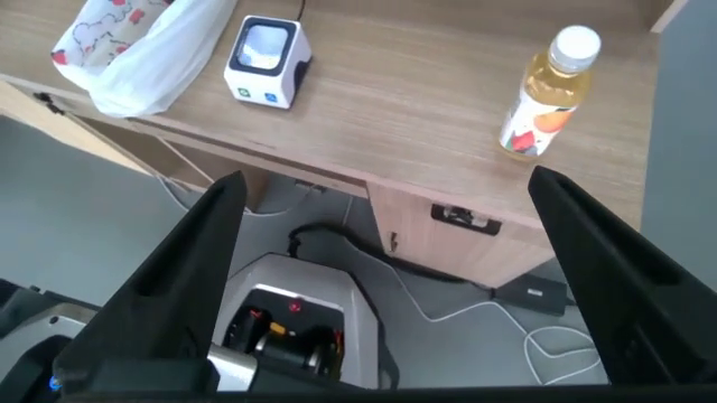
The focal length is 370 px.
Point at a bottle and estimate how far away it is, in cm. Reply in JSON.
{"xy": [556, 80], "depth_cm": 36.5}
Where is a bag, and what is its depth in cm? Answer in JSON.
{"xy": [132, 50], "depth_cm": 51.2}
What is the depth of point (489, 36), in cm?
57.4
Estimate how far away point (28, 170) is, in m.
1.487
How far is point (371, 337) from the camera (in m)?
0.900
